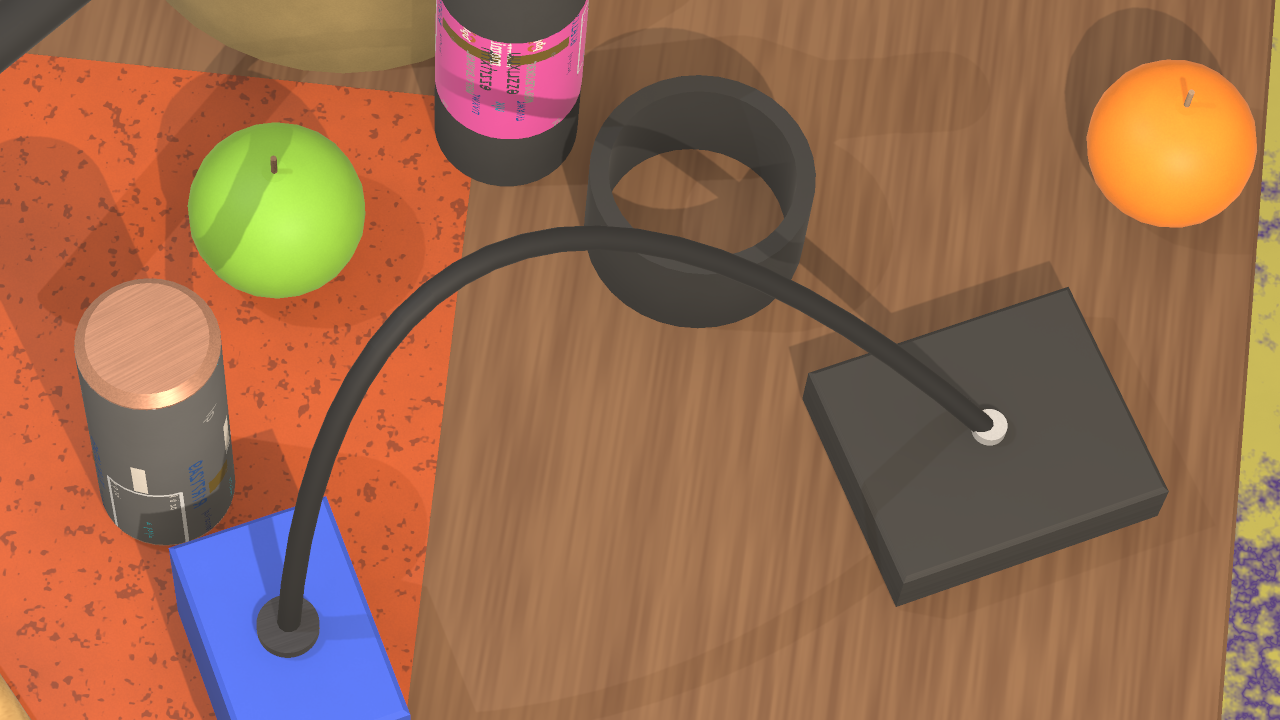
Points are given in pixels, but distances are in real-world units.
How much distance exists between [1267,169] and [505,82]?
3.959 ft

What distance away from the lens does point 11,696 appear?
1.37m

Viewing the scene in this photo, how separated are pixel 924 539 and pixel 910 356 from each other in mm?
74

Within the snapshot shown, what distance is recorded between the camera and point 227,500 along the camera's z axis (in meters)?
1.42

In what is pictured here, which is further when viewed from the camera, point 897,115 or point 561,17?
point 897,115

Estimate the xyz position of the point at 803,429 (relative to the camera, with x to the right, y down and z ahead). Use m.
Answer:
(0.066, 0.028, 1.463)

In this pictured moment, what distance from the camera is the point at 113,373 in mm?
1307

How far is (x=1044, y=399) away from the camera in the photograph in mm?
1443

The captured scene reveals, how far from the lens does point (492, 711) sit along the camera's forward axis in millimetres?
1402

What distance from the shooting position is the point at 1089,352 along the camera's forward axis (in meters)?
1.45

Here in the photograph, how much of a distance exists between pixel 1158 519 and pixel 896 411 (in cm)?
11.6

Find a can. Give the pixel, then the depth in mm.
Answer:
(157, 410), 1308 mm

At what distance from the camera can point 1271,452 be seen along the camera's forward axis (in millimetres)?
2433

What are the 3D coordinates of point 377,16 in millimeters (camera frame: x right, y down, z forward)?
(-107, -140, 1482)

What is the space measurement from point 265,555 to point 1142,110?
1.317 ft

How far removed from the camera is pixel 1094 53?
1548mm

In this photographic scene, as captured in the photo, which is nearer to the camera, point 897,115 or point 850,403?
point 850,403
